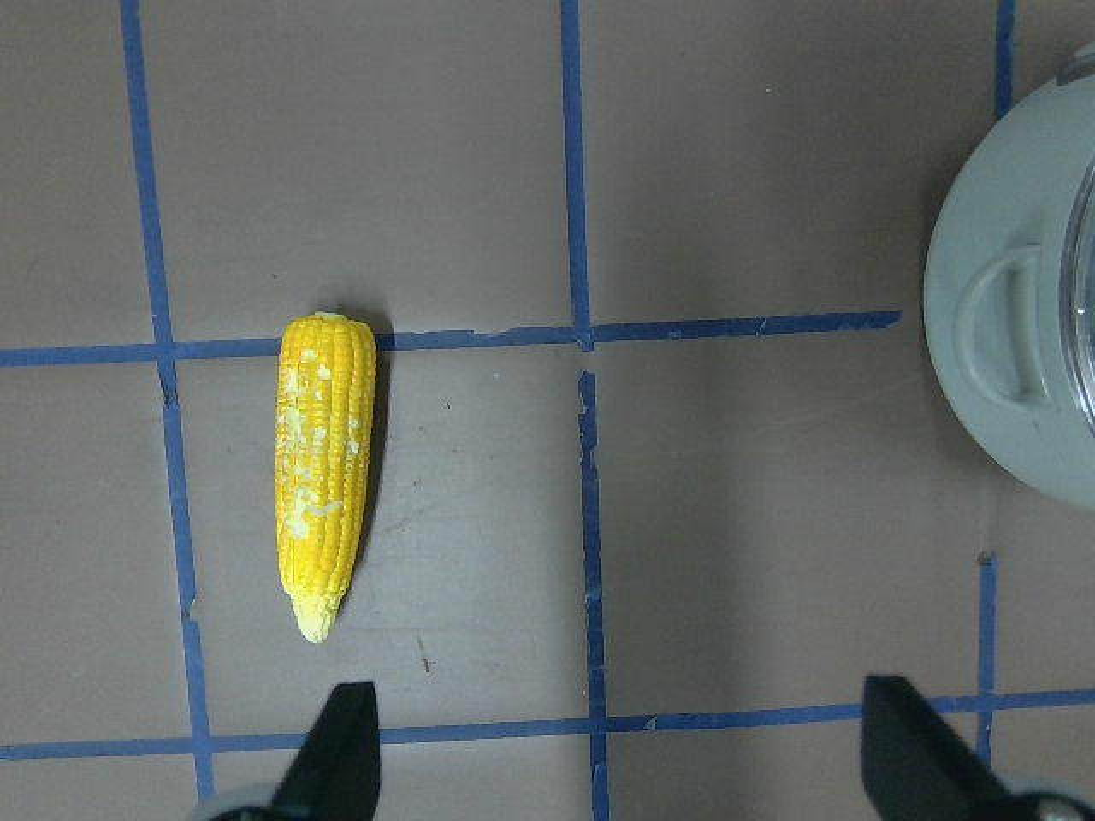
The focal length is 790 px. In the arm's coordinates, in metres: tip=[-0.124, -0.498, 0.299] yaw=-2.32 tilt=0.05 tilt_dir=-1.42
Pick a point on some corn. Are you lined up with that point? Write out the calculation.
Corn: at (329, 351)
Where the gripper would land: (560, 475)
Offset right in the image ≈ -0.119 m
Offset up in the image ≈ 0.075 m
Image right, in the arm's axes = (cos(yaw), sin(yaw)) = (cos(-2.32), sin(-2.32)) = (-0.681, -0.732)
Image up, in the arm's axes = (-sin(yaw), cos(yaw)) = (0.732, -0.681)
Move = offset right × image right + offset up × image up = -0.119 × (-0.681, -0.732) + 0.075 × (0.732, -0.681) = (0.136, 0.036) m
Target = tip + move = (-0.124, -0.498) + (0.136, 0.036) = (0.012, -0.462) m
Length of the move = √(0.136² + 0.036²) = 0.141 m
Lined up (within 0.02 m)? 0.141 ≥ 0.02, so no
